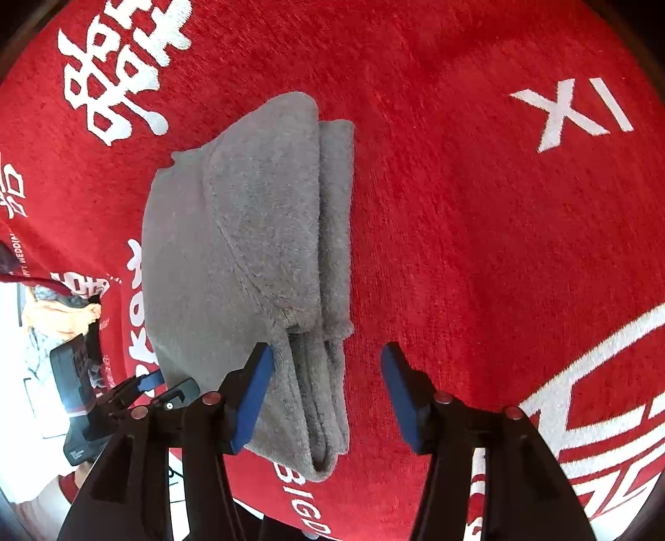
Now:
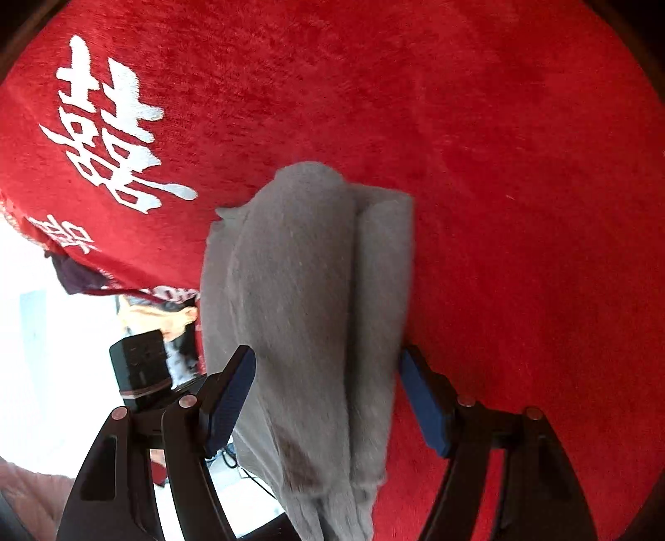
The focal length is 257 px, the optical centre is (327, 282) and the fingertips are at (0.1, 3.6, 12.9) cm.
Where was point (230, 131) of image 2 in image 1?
[230, 78]
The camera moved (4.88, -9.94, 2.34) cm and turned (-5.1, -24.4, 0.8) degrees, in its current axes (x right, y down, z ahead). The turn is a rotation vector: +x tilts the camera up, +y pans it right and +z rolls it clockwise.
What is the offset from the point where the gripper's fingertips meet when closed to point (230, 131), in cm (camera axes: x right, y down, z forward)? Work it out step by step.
Same point in image 1: (230, 78)
Lens distortion: too large to triangulate
Estimated depth ≈ 14.9 cm
Right of the camera ≈ -6.8 cm
Down from the camera ≈ -10.7 cm
From the fingertips = (right, down, depth) − fingertips = (-6.8, -10.7, 14.9) − (0.1, 3.6, 12.9) = (-6.9, -14.3, 2.0) cm
Between the fingers? no
